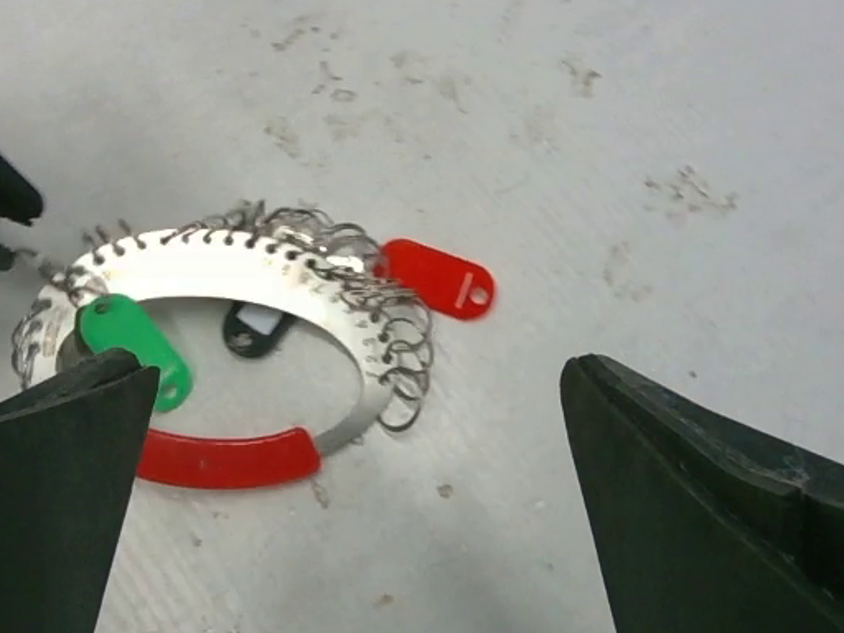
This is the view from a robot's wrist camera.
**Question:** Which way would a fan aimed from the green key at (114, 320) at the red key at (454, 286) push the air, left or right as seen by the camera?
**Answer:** Right

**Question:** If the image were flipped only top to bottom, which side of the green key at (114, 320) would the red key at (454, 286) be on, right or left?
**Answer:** Right

